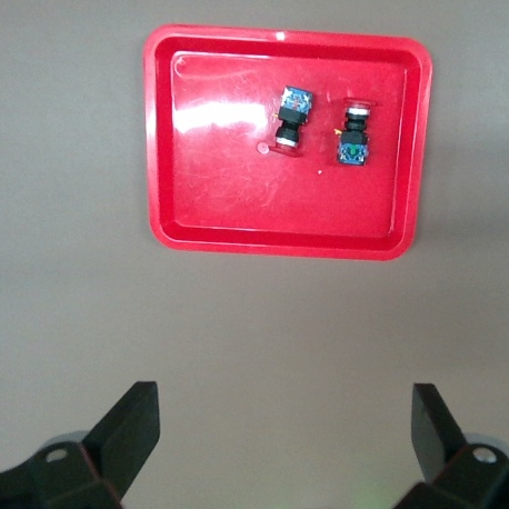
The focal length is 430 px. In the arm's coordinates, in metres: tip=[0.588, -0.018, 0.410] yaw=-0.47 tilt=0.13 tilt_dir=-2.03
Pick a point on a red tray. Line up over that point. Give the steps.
Red tray: pixel (222, 176)
Going straight down, the gripper lands at: (305, 224)
Error right in the picture ~ -0.104 m
Error up in the picture ~ 0.066 m
Picture right, in the arm's axes = (cos(yaw), sin(yaw)) = (cos(-0.47), sin(-0.47)) = (0.892, -0.453)
Picture up, in the arm's axes = (-sin(yaw), cos(yaw)) = (0.453, 0.892)
Move = error right * picture right + error up * picture up = -0.104 * (0.892, -0.453) + 0.066 * (0.453, 0.892) = (-0.063, 0.106) m
New position = tip + move = (0.588, -0.018) + (-0.063, 0.106) = (0.525, 0.088) m
Length of the move = sqrt((-0.063)**2 + 0.106**2) = 0.123 m
Lined up already (within 0.02 m)? 0.123 >= 0.02, so no
